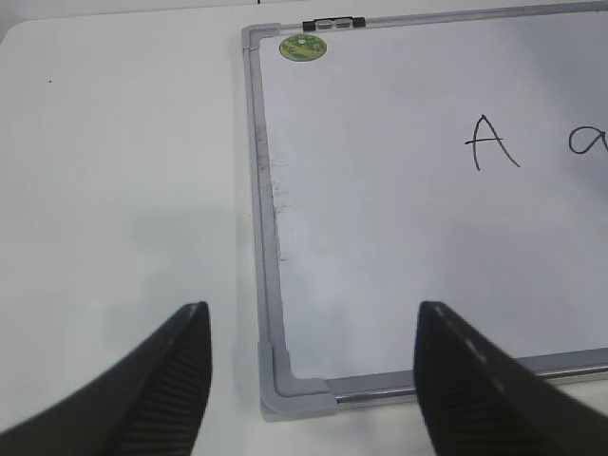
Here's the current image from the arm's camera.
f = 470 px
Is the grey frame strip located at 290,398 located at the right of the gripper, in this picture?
Nope
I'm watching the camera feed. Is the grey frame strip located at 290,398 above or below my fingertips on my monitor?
Below
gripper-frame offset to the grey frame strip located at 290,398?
Left 1.2 cm, then down 13.5 cm, then forward 12.4 cm
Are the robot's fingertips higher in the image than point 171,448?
Yep
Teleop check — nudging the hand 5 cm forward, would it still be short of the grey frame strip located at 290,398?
Yep
